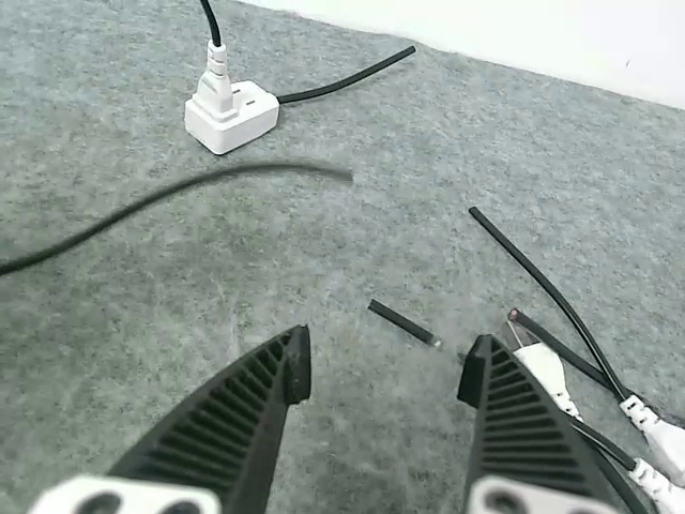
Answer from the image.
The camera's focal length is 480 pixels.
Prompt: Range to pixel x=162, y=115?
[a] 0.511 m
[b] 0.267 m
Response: [b]

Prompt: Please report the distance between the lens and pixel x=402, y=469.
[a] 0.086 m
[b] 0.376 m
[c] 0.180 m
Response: [c]

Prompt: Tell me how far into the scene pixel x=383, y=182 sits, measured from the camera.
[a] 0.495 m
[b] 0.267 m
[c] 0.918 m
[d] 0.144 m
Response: [b]

